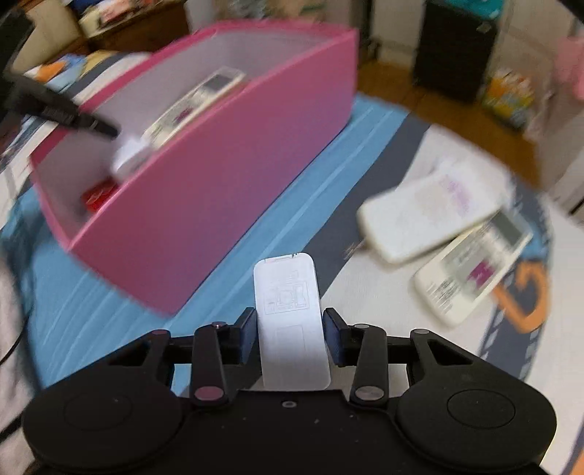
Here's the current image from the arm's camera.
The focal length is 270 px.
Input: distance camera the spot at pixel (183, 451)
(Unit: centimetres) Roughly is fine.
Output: Roughly 4 centimetres from the viewpoint.
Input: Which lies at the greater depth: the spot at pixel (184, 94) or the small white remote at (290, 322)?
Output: The more distant is the spot at pixel (184, 94).
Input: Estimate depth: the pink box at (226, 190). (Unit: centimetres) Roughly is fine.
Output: Estimated at 16 centimetres.
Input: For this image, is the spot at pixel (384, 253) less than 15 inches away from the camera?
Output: yes
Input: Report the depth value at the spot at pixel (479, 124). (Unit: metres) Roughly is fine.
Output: The depth is 0.95 metres.
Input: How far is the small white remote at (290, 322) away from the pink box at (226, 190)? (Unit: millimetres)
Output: Roughly 88 millimetres.
